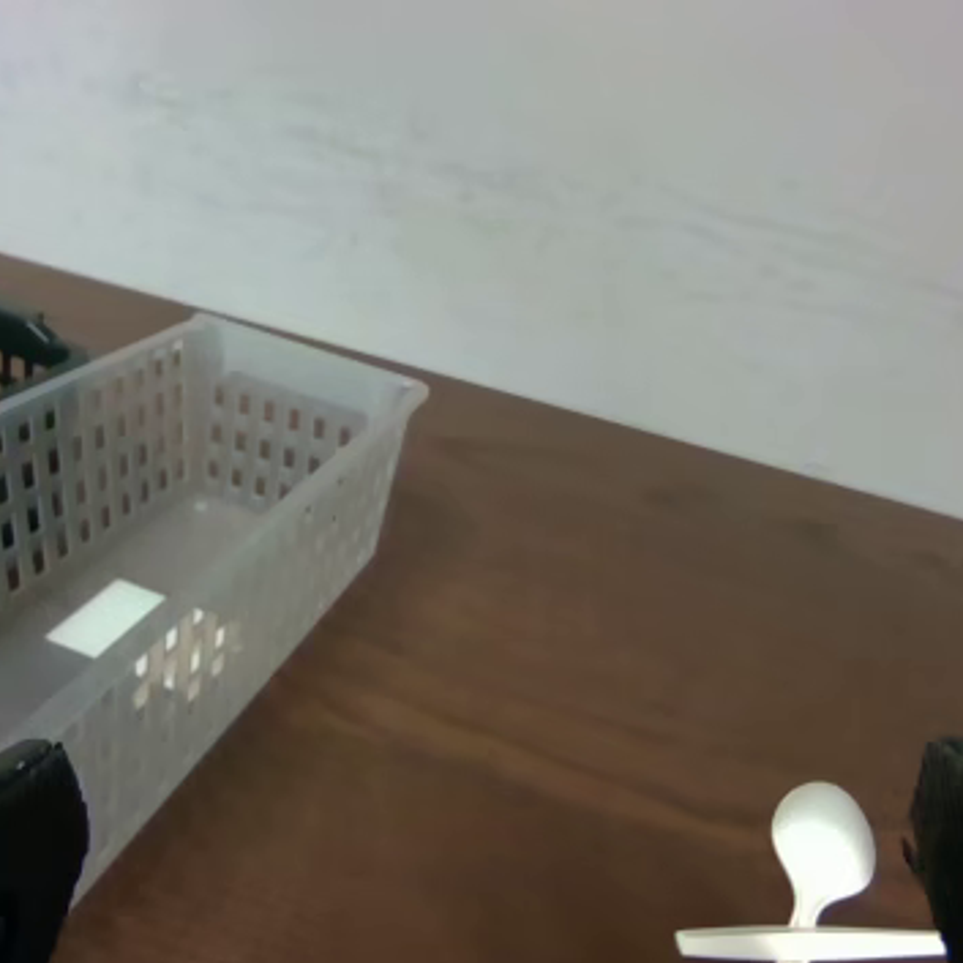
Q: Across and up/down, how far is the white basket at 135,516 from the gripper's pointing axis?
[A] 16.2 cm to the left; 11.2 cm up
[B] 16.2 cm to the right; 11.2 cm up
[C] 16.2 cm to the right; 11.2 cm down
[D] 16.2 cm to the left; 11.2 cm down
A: D
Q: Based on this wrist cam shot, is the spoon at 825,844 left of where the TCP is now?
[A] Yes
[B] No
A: B
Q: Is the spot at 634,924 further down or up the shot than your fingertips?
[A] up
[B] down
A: B
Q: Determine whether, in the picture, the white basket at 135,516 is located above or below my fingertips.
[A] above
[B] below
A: A
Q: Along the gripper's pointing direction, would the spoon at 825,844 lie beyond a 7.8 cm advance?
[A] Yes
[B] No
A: A
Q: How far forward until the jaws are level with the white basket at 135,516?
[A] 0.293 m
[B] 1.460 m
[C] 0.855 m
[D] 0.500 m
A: A
